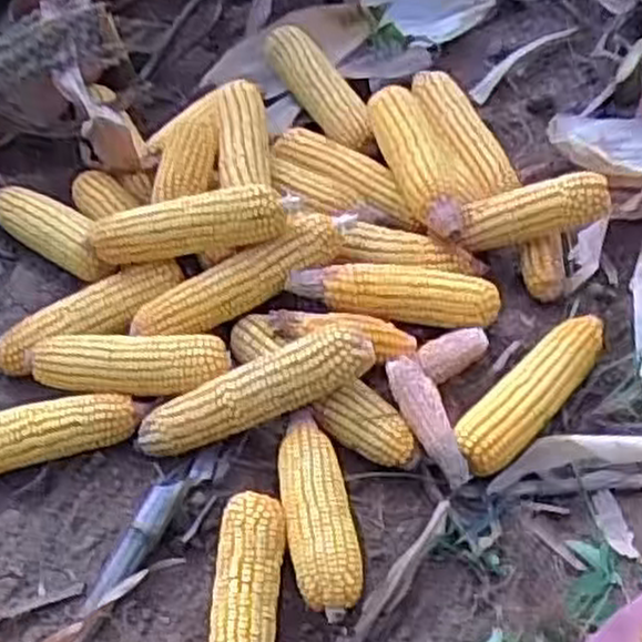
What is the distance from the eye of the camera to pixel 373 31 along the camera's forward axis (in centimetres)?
108.8

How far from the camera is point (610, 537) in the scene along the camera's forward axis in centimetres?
76.5

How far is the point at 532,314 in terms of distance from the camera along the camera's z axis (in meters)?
0.91

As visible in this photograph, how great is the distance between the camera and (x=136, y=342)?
2.666 ft

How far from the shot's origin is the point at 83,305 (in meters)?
0.86

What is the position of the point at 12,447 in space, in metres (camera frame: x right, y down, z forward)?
(-0.276, 0.113, 0.782)

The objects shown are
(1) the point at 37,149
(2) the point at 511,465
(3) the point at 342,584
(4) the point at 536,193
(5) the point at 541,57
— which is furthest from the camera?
(5) the point at 541,57

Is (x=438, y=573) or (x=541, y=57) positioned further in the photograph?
(x=541, y=57)

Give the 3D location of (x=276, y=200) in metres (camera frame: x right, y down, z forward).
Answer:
(-0.042, -0.112, 0.839)

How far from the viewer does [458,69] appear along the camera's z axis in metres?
1.17

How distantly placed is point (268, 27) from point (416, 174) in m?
0.33

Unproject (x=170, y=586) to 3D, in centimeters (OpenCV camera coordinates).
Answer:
(-12.7, 22.3, 73.1)

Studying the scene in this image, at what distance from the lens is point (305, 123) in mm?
1050

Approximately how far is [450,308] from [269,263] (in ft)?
0.58

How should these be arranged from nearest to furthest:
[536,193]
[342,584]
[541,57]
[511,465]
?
[342,584] < [511,465] < [536,193] < [541,57]

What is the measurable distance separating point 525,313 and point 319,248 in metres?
0.22

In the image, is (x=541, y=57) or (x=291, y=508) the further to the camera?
(x=541, y=57)

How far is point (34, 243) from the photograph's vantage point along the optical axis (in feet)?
3.17

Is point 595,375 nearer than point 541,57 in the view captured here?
Yes

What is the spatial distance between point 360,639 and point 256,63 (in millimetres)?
714

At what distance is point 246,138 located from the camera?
3.101 ft

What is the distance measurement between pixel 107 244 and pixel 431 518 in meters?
0.41

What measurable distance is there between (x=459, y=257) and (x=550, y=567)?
31.2 centimetres
